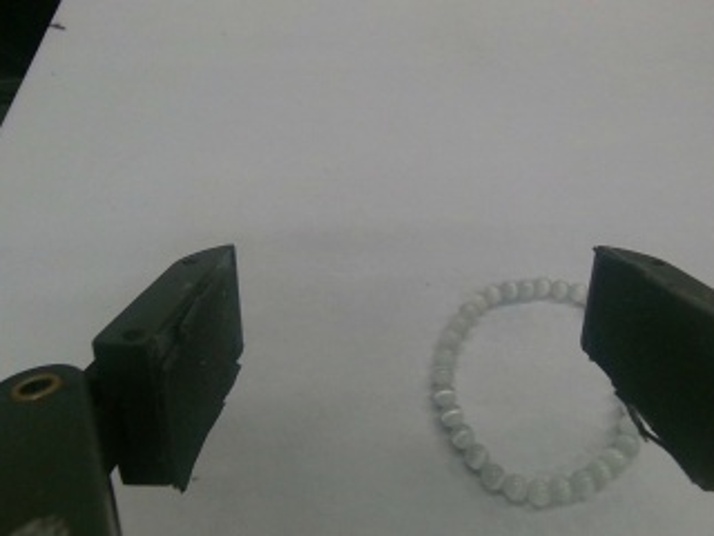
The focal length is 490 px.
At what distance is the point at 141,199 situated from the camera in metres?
0.170

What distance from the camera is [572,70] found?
24.5cm

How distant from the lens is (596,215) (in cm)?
18.0

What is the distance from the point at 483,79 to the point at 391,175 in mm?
87

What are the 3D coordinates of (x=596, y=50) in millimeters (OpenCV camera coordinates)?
(131, -119, 260)

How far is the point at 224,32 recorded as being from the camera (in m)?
0.243

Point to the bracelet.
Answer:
(532, 391)

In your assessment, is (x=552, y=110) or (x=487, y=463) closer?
(x=487, y=463)

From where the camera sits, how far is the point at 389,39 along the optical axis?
9.86 inches

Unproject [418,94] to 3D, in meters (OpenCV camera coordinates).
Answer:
(0.028, -0.079, 0.221)

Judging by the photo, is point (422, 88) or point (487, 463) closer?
point (487, 463)

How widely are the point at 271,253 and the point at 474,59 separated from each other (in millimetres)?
158

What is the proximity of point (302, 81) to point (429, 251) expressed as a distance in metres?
0.110

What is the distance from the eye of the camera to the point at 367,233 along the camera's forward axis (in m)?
0.167

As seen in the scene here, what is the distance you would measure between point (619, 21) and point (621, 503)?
0.913ft

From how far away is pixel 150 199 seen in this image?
0.559ft

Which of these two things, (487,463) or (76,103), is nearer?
(487,463)

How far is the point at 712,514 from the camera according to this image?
119 millimetres
